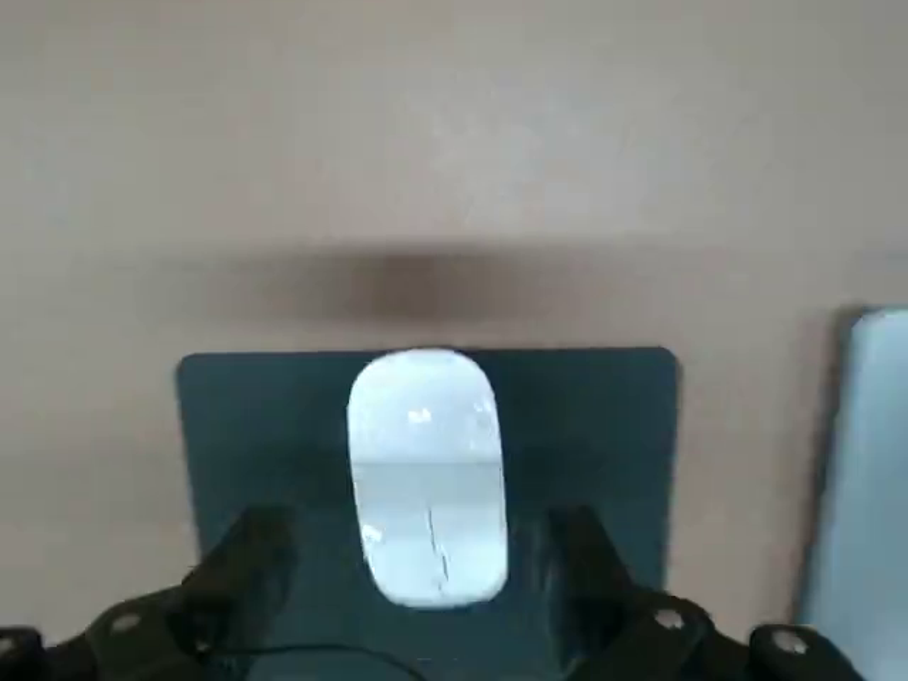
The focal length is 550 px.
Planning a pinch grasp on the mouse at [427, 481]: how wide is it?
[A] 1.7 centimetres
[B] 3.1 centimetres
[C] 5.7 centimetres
C
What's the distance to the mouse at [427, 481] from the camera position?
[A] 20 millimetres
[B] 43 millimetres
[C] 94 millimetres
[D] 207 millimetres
D
